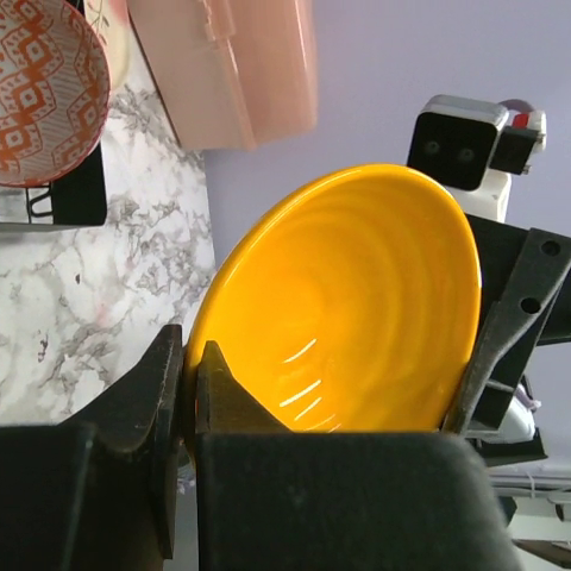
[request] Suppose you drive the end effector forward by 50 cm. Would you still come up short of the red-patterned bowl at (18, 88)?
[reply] no
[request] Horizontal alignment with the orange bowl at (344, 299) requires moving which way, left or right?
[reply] right
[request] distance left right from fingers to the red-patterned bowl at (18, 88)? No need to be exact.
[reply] left 13 cm
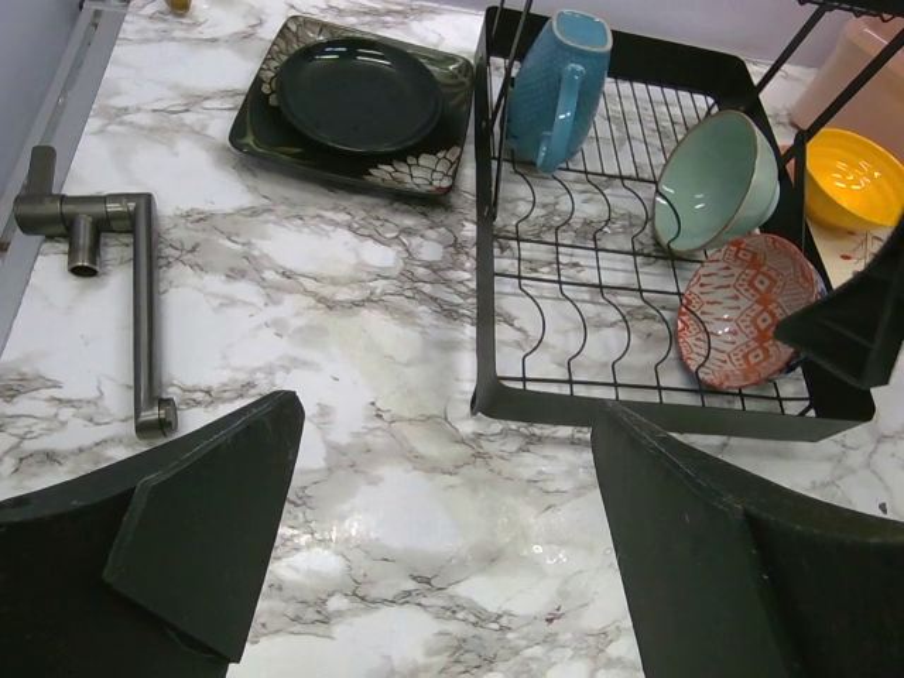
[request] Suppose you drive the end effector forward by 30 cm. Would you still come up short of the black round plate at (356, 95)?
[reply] yes
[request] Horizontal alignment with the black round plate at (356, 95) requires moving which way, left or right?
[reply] left
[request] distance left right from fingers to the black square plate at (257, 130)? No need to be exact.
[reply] left 16 cm
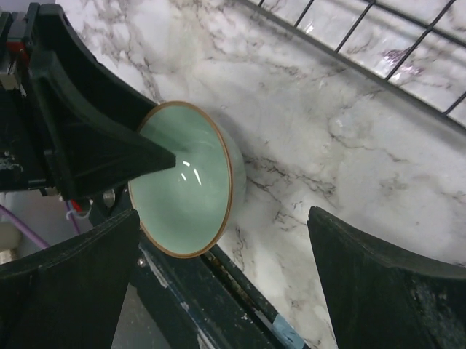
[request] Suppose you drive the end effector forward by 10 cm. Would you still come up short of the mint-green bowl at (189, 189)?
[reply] no
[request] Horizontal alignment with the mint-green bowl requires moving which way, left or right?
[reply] left
